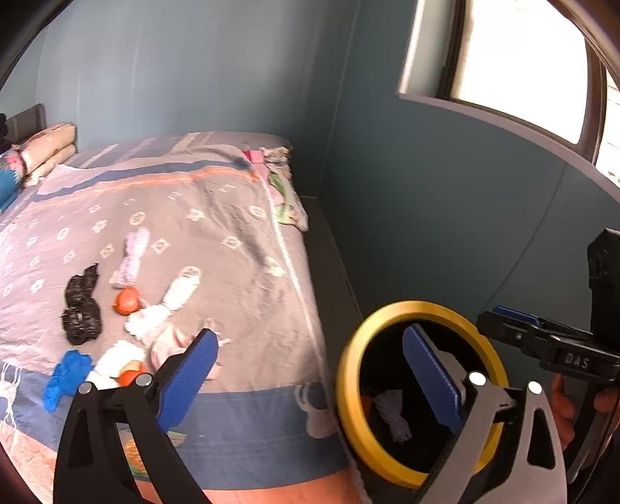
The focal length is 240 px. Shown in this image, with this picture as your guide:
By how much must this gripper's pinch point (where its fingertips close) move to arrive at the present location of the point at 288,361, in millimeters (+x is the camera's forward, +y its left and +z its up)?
(171, 29, -97)

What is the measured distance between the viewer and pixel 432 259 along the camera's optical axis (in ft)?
1.916

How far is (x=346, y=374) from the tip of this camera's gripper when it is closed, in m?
0.136

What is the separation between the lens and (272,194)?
0.631m

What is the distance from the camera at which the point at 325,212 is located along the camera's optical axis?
5.238 feet

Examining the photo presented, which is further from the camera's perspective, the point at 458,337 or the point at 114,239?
the point at 114,239

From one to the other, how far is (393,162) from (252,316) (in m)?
0.723

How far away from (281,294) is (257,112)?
143.0 cm

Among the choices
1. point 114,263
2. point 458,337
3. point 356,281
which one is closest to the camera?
point 458,337

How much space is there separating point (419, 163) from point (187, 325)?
2.360 feet

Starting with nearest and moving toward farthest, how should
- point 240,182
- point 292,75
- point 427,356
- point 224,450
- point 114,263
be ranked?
point 427,356
point 224,450
point 114,263
point 240,182
point 292,75

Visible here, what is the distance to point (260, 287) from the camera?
1.287ft

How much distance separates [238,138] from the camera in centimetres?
122.2

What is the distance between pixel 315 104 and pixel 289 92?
193 millimetres

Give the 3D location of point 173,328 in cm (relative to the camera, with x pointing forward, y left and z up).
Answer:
(29.9, 20.0, -9.5)

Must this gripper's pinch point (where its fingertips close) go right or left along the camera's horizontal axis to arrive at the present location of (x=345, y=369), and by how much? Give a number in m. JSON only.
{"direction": "right", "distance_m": 0.039}

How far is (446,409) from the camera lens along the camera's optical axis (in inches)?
2.49

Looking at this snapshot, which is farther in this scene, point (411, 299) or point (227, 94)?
point (227, 94)

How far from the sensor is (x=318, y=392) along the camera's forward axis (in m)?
0.277

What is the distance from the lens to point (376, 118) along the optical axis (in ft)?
2.848

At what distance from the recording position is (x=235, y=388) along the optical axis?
259 millimetres

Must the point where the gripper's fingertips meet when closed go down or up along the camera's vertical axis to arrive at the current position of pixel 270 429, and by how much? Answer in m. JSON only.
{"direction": "down", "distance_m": 0.159}

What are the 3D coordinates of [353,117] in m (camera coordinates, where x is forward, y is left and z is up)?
(1.114, -0.236, 0.796)

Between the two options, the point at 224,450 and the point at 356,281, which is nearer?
the point at 224,450

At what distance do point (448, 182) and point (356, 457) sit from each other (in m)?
0.611

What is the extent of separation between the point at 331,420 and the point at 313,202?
161.6 centimetres

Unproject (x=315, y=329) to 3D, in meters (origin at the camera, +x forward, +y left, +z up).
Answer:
(0.376, -0.009, -0.107)
